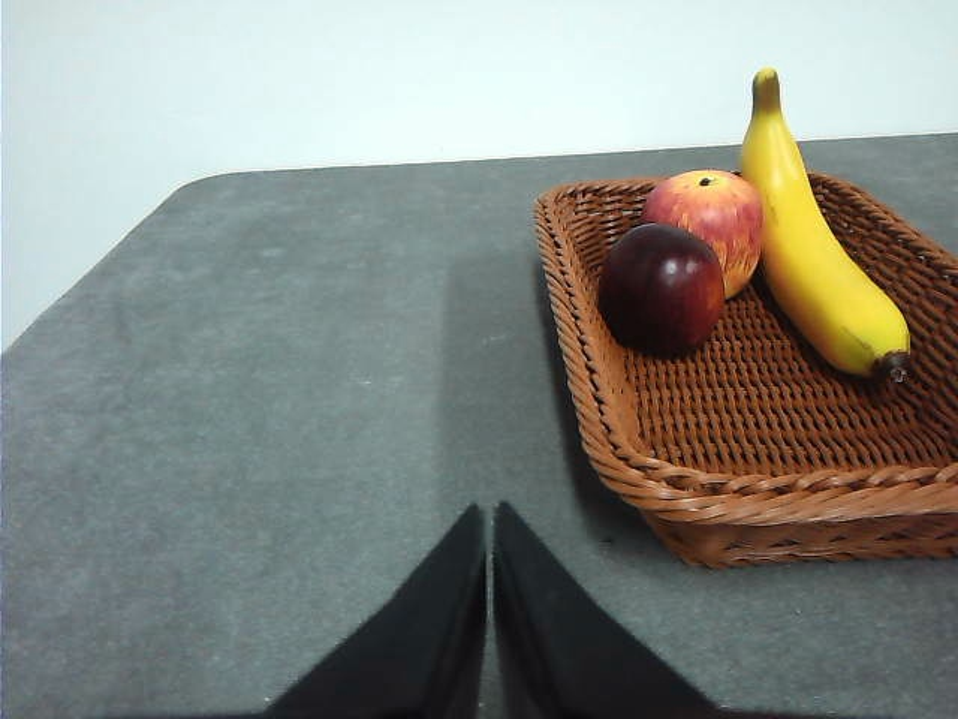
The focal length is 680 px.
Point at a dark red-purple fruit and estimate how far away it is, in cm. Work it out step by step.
Location: (660, 283)
Edges: (646, 351), (677, 228)
Size in the image = √((677 - 646)² + (351 - 228)²) = 127 px
Physical size ≈ 6.4 cm
Depth = focal length × physical size / size in the image = 680 × 6.4 / 127 = 34.3 cm
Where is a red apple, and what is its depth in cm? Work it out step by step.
Location: (710, 202)
Edges: (669, 178), (758, 258)
Size in the image = √((758 - 669)² + (258 - 178)²) = 120 px
Physical size ≈ 6.7 cm
Depth = focal length × physical size / size in the image = 680 × 6.7 / 120 = 38.0 cm
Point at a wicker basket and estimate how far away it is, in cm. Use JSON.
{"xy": [753, 453], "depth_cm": 29.5}
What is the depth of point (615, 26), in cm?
64.0
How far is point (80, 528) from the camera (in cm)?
28.8
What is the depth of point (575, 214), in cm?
43.2
